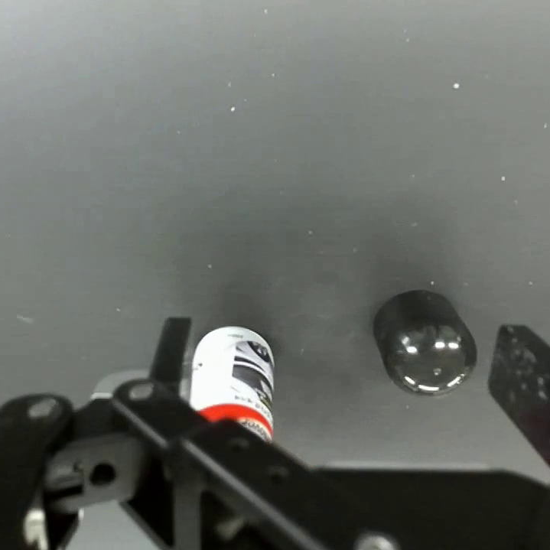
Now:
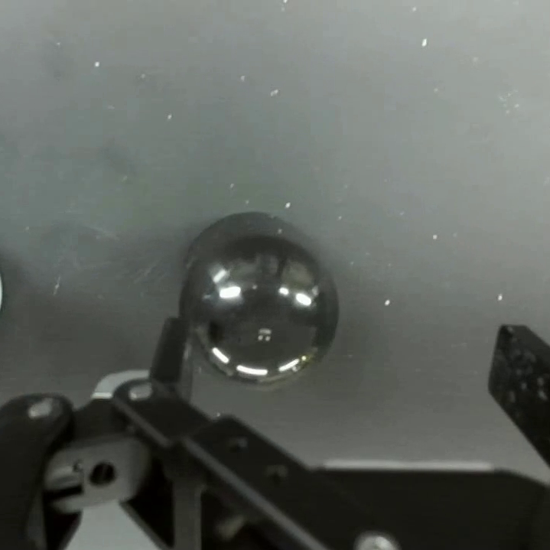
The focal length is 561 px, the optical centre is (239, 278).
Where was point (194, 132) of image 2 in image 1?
[370, 255]
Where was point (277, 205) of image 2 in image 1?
[425, 284]
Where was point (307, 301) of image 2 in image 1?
[456, 345]
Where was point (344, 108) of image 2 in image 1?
[458, 224]
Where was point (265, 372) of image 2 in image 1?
[437, 388]
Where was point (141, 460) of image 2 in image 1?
on the gripper
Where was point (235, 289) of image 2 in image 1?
[416, 350]
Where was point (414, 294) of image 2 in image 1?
[522, 320]
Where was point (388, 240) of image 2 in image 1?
[499, 291]
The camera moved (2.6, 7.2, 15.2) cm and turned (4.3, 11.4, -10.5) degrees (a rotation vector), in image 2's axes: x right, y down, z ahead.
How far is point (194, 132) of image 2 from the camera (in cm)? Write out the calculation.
Same point in image 1: (370, 255)
Lens distortion: small
Corrected for the turn = (370, 255) rotated by (-4.3, -11.4, 10.5) degrees = (255, 311)
Parallax in y = 311 - 132 = 179 px
Pixels from centre = 311 - 278 = 33 px
Depth = (focal length * move down - pixels from centre * move ahead) / parallax = (561 * 7.2 - 33 * 15.2) / 179 = (4039.2 - 501.6) / 179 = 3537.6 / 179 = 19.8 cm
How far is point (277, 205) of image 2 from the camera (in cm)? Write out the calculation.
Same point in image 1: (425, 284)
Lens distortion: small
Corrected for the turn = (425, 284) rotated by (-4.3, -11.4, 10.5) degrees = (301, 348)
Parallax in y = 348 - 205 = 143 px
Pixels from centre = 348 - 278 = 70 px
Depth = (focal length * move down - pixels from centre * move ahead) / parallax = (561 * 7.2 - 70 * 15.2) / 143 = (4039.2 - 1064) / 143 = 2975.2 / 143 = 20.8 cm
